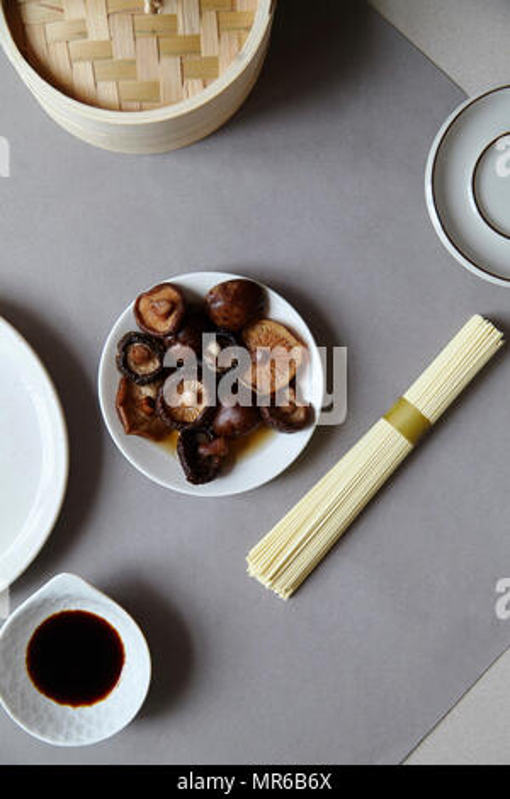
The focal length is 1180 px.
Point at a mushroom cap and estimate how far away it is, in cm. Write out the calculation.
Position in the image: (235, 303)
Edge pixels: (208, 313), (264, 293)
Size in pixels = √((264 − 208)² + (313 − 293)²) = 59 px
Physical size ≈ 3.5 cm
Distance = focal length × physical size ÷ size in pixels = 1180 × 3.5 ÷ 59 = 70.0 cm
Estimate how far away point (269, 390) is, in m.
0.69
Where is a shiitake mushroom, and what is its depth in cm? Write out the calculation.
Position in the image: (272, 356)
Edge pixels: (269, 320), (274, 393)
Size in pixels = √((274 − 269)² + (393 − 320)²) = 73 px
Physical size ≈ 4.3 cm
Distance = focal length × physical size ÷ size in pixels = 1180 × 4.3 ÷ 73 = 69.5 cm
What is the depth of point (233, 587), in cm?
71.1
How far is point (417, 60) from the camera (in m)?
0.71
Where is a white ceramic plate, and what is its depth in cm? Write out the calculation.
Position in the image: (247, 464)
Edge pixels: (107, 427), (323, 381)
Size in pixels = √((323 − 107)² + (427 − 381)²) = 221 px
Physical size ≈ 13.0 cm
Distance = focal length × physical size ÷ size in pixels = 1180 × 13.0 ÷ 221 = 69.4 cm
